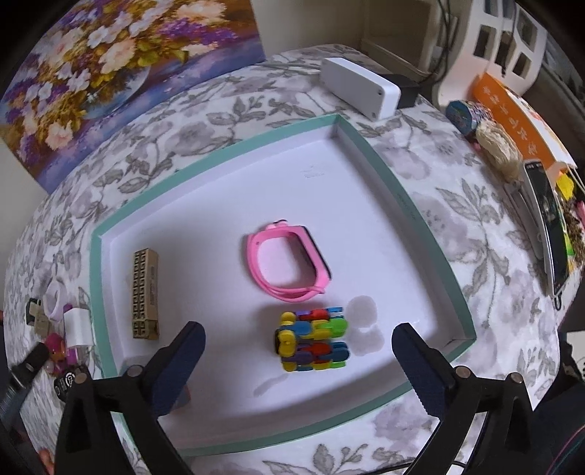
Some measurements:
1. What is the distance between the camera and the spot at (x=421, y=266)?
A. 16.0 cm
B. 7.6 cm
A
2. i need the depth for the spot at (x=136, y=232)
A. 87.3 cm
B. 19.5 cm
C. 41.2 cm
B
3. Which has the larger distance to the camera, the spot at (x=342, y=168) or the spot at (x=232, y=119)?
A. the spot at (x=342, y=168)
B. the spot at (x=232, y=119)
B
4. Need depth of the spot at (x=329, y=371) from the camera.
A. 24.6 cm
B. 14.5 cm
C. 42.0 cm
B
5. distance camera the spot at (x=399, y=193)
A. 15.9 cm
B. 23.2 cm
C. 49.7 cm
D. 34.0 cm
A
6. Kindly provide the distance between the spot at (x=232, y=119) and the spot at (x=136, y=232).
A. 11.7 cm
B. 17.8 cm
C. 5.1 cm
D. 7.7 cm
B
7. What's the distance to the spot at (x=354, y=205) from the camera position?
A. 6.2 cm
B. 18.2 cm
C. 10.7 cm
B
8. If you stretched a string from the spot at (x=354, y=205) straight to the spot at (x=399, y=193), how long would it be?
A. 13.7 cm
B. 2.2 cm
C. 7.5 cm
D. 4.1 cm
D
